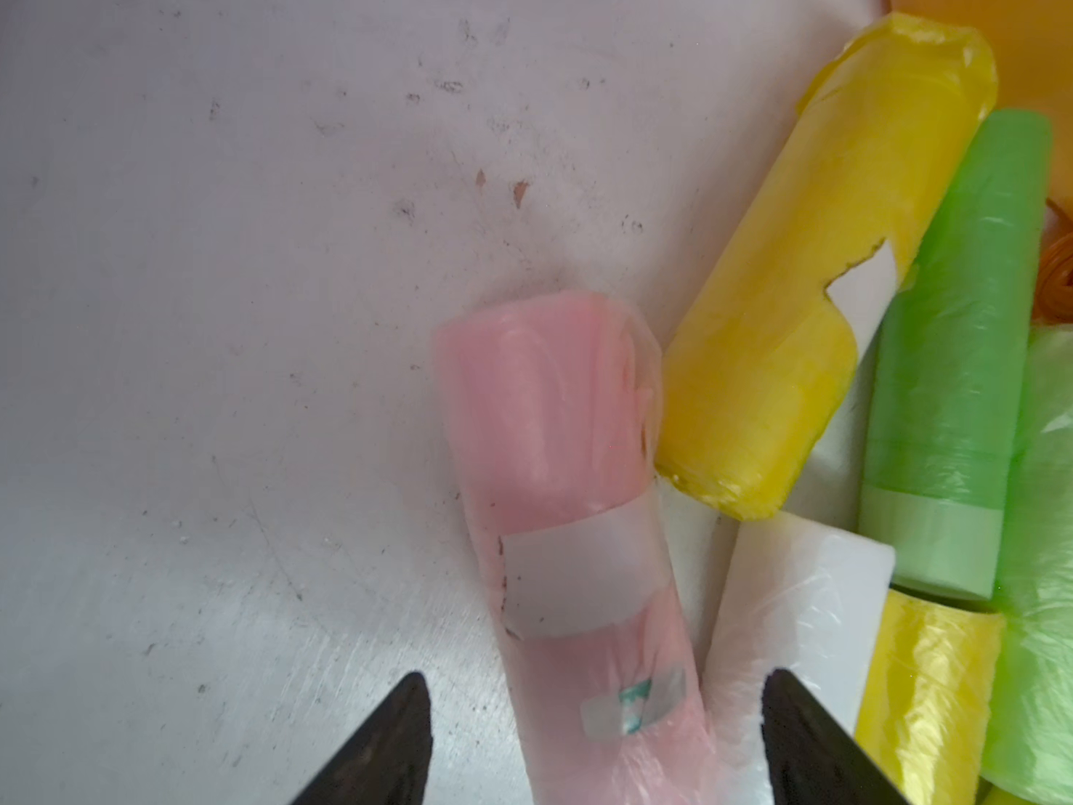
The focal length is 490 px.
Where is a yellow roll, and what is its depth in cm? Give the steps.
Location: (779, 323)
Edges: (744, 215), (891, 295)
Size in pixels = √((891 - 744)² + (295 - 215)²) = 167 px
Actual size ≈ 4.6 cm
Distance from the camera = focal length × actual size / size in pixels = 490 × 4.6 / 167 = 13.5 cm
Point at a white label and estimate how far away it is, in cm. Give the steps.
Location: (585, 572)
Edges: (504, 598), (665, 544)
Size in pixels = √((665 - 504)² + (598 - 544)²) = 170 px
Actual size ≈ 4.0 cm
Distance from the camera = focal length × actual size / size in pixels = 490 × 4.0 / 170 = 11.5 cm
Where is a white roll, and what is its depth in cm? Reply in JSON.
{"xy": [808, 575], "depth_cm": 13.9}
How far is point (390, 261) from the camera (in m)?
0.142
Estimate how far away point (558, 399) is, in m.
0.109
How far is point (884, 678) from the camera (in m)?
0.151
